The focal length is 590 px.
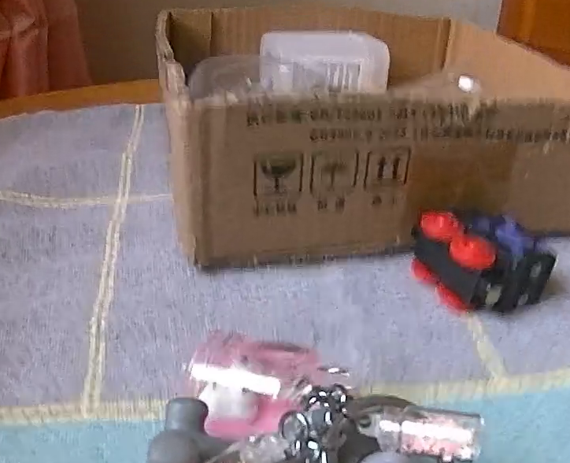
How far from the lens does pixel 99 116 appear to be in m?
0.410

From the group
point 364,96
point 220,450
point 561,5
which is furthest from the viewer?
point 561,5

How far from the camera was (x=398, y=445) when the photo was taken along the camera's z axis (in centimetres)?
12.0

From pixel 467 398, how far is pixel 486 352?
0.098ft

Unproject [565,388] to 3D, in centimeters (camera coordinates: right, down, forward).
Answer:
(11.1, 5.8, 20.6)

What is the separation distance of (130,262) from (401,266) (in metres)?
0.125

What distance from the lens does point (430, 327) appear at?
232 mm

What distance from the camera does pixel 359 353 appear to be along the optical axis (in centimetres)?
21.7

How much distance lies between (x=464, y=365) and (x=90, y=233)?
0.185m

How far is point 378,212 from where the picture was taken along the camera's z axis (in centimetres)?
26.2

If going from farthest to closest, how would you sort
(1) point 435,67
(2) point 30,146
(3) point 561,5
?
(3) point 561,5 → (1) point 435,67 → (2) point 30,146

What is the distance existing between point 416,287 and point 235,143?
0.331ft

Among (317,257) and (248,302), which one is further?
(317,257)

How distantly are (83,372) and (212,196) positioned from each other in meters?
0.086

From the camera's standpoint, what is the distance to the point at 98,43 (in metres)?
0.950

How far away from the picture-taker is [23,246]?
267 millimetres

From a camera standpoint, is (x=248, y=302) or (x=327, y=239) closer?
(x=248, y=302)

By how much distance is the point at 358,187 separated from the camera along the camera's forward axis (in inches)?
9.92

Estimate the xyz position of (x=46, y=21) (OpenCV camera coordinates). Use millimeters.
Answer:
(-307, -288, 692)

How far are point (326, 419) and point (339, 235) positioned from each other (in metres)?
0.147

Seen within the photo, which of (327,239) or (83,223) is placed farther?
(83,223)

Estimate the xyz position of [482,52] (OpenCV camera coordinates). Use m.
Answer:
(0.155, -0.150, 0.442)

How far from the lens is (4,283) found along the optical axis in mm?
243
